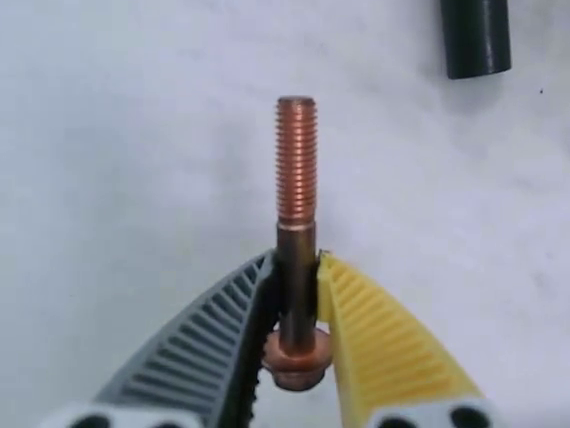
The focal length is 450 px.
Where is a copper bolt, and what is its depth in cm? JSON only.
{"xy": [298, 348], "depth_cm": 12.2}
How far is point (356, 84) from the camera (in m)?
0.16
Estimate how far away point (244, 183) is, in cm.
18.1
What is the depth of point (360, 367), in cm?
9.0
